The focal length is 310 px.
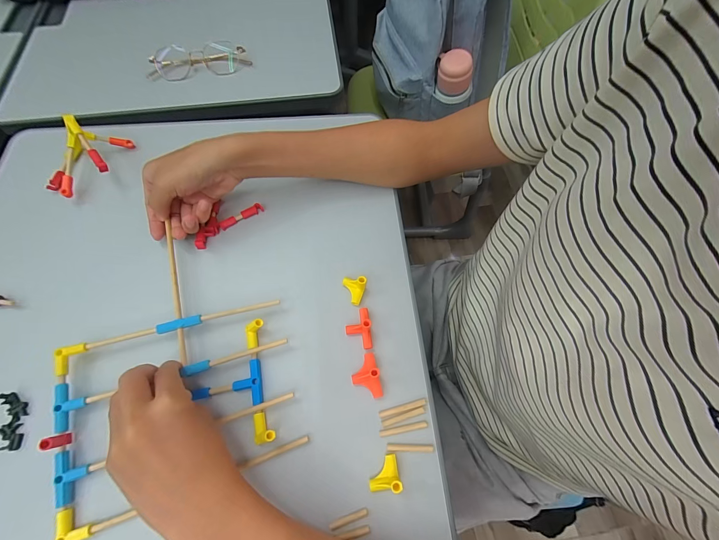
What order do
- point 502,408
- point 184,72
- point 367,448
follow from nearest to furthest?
1. point 367,448
2. point 502,408
3. point 184,72

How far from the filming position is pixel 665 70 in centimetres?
17.9

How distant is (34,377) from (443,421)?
1.594ft

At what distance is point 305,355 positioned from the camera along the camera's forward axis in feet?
1.036

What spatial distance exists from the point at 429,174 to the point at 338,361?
0.244m

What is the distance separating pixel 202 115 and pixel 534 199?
1.551 ft

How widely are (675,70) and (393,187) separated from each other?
261 millimetres

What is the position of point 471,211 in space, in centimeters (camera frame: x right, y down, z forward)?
(38.8, -20.2, 108.5)

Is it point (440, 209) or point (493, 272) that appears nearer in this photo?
point (493, 272)

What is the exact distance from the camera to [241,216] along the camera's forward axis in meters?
0.379

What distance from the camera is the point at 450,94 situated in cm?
66.3

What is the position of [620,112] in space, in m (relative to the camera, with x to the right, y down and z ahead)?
(0.168, -0.101, 0.202)

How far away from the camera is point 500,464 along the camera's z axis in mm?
424

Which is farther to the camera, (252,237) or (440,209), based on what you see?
(440,209)

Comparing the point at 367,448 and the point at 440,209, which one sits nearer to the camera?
the point at 367,448

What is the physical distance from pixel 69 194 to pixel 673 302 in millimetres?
583

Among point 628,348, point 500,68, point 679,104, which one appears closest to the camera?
point 679,104

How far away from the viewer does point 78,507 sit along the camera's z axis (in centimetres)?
26.3

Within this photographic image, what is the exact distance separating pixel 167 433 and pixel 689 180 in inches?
13.60

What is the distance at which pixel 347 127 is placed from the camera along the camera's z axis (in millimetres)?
357

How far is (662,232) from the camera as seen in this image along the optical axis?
0.181 metres

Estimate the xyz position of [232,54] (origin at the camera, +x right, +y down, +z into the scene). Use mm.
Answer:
(-207, -353, 513)

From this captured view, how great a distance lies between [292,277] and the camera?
35.4 centimetres
